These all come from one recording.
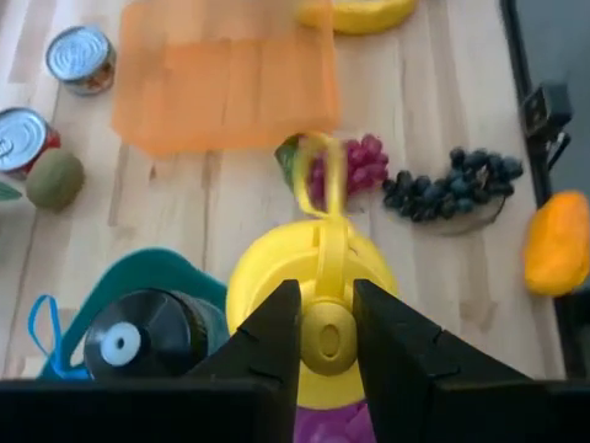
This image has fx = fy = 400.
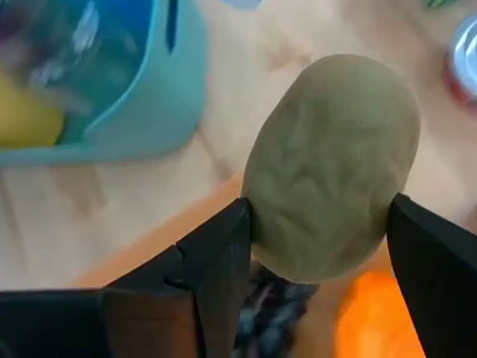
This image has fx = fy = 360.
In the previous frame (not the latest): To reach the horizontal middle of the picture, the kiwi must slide right.
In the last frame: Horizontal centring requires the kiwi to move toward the left.
